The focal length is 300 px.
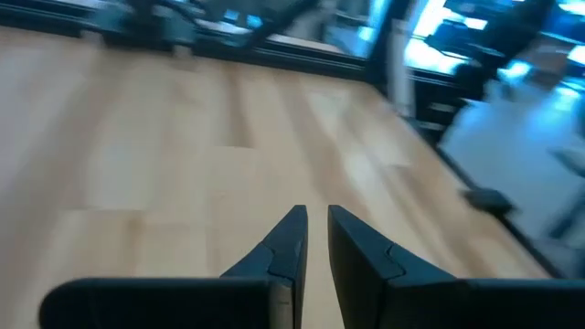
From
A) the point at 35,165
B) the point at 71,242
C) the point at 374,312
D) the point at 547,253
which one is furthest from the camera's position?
the point at 547,253

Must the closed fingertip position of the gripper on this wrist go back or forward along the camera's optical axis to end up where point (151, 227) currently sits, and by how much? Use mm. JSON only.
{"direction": "forward", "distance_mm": 83}

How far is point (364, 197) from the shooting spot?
27.0 centimetres

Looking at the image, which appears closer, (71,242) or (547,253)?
(71,242)

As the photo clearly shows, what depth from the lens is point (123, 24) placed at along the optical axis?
0.384 metres

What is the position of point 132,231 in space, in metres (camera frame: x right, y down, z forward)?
(-0.103, 0.041, 0.186)

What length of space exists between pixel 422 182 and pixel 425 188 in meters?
0.010

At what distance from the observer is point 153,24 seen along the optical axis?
389mm

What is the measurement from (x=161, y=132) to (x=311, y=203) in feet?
0.495

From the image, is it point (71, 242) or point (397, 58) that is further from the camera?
point (397, 58)

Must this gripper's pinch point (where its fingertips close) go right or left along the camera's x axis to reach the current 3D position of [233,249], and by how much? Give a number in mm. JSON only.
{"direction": "left", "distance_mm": 50}

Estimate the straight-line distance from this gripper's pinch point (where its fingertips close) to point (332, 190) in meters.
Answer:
0.159

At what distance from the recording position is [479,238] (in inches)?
10.36

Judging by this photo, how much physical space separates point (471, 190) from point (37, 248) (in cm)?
36.5

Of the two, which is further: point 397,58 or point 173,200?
point 397,58

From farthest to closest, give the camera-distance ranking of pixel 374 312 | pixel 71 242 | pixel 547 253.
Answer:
pixel 547 253 > pixel 71 242 > pixel 374 312

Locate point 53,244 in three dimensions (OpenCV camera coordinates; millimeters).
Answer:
(-138, 44, 167)

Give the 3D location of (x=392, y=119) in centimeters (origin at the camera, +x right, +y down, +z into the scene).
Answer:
(14.0, -6.9, 42.3)

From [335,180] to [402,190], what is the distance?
0.233 feet

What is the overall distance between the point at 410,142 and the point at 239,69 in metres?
0.256

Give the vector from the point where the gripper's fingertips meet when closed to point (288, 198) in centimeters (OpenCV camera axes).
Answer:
(-1.5, 0.7, 13.5)

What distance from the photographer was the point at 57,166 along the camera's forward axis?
211mm

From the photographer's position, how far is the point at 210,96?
344mm

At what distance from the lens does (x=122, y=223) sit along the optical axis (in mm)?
189

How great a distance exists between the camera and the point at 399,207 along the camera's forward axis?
270mm

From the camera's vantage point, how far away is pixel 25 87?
0.273 metres

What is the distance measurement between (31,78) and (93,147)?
0.130 meters
